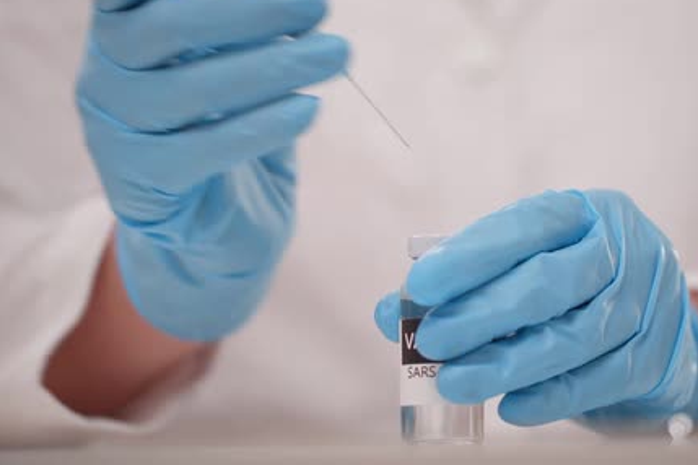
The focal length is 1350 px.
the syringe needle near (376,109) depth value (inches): 17
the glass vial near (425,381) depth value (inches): 15
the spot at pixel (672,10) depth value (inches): 24
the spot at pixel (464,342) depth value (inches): 15
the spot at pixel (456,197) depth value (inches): 22
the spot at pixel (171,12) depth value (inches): 16
